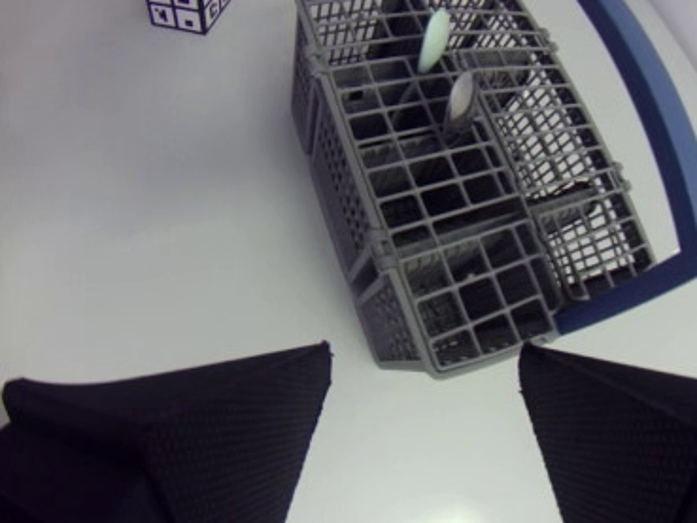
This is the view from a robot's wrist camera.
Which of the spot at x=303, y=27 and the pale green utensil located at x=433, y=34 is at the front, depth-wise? pale green utensil located at x=433, y=34
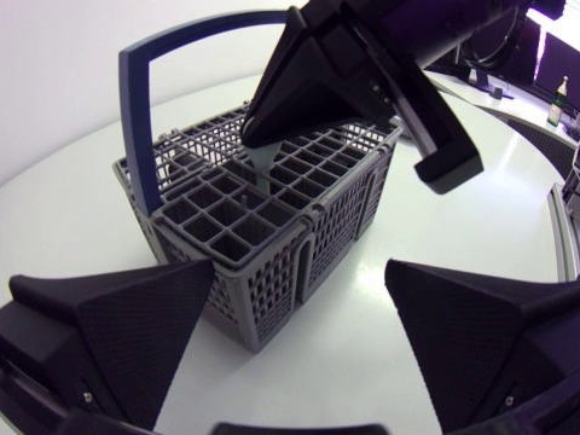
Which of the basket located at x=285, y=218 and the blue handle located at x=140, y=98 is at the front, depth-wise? blue handle
